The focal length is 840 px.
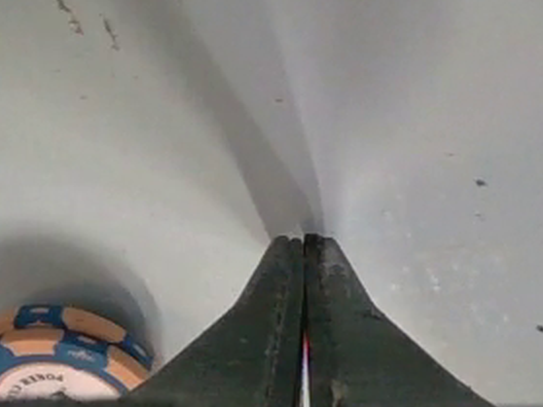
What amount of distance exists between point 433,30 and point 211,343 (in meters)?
0.060

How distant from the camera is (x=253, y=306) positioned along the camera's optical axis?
0.354 feet

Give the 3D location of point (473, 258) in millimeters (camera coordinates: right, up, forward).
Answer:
(37, -10, 151)

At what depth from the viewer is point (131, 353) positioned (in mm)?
167

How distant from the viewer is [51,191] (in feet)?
0.497

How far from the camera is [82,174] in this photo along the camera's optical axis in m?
0.148

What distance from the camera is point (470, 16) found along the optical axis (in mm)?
124

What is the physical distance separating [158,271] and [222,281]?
12 mm

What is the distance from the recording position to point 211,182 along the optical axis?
14.7 cm

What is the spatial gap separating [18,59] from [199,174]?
0.035m

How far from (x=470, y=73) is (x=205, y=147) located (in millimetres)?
46

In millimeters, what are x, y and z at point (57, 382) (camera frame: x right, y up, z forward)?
(-42, -35, 168)

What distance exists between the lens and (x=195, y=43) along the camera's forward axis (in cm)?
13.1

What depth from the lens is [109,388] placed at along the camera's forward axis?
16.8 centimetres

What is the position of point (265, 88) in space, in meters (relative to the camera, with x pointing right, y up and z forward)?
(-0.001, 0.019, 0.135)

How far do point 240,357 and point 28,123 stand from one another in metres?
0.071

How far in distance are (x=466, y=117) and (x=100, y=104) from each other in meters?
0.060

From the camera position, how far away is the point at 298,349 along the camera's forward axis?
98 millimetres
